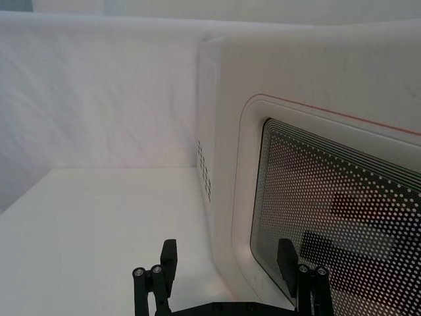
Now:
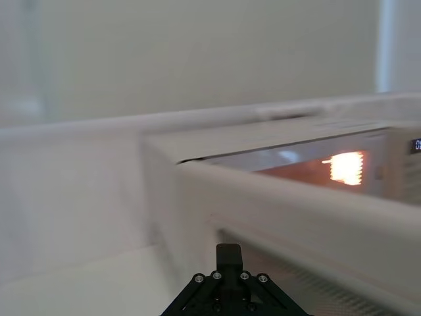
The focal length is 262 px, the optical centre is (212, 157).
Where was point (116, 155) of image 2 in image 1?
[170, 61]
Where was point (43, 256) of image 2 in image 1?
[91, 152]
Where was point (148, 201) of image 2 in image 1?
[196, 119]
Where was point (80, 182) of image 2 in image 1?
[131, 85]
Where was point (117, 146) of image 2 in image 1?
[172, 51]
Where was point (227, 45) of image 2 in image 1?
out of view
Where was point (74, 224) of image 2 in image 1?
[121, 128]
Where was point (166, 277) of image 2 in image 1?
[200, 197]
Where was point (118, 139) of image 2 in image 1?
[174, 43]
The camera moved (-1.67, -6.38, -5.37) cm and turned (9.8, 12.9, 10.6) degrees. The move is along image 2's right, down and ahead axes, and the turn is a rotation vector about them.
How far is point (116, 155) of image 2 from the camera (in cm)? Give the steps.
In image 1: (170, 61)
Lens distortion: small
Without the rotation = (170, 61) rotated by (-9.8, -12.9, -10.6) degrees = (96, 119)
Shift in y = 119 - 155 = -36 px
Pixels from centre = 119 - 157 = -38 px
Depth = (focal length * move down - pixels from centre * move ahead) / shift = (262 * (-6.38) - (-38) * (-5.37)) / (-36) = (-1671.56 - 204.06) / (-36) = -1875.62 / (-36) = 52.1 cm
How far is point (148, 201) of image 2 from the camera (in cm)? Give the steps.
In image 1: (196, 119)
Lens distortion: small
Without the rotation = (196, 119) rotated by (-9.8, -12.9, -10.6) degrees = (133, 173)
Shift in y = 173 - 201 = -28 px
Pixels from centre = 173 - 157 = 16 px
Depth = (focal length * move down - pixels from centre * move ahead) / shift = (262 * (-6.38) - 16 * (-5.37)) / (-28) = (-1671.56 - (-85.92)) / (-28) = -1585.64 / (-28) = 56.6 cm
